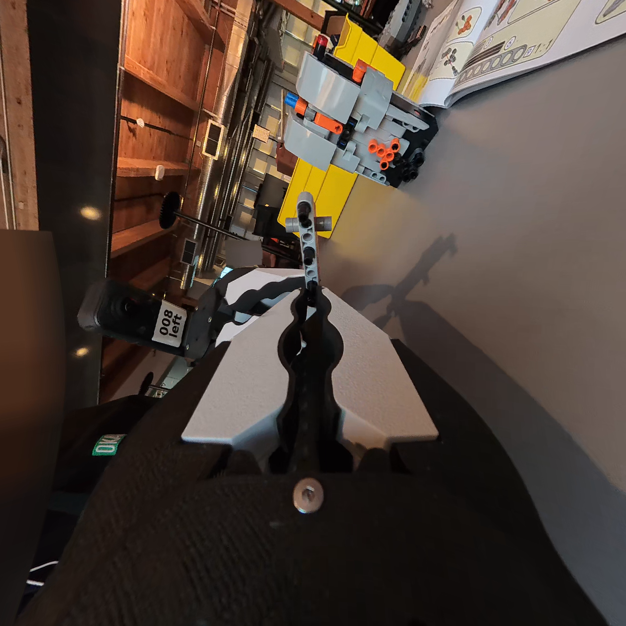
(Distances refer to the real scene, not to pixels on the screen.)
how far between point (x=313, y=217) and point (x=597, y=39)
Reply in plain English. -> 13.1cm
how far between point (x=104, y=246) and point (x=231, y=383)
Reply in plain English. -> 401.7cm
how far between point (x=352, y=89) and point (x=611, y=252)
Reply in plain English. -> 18.3cm
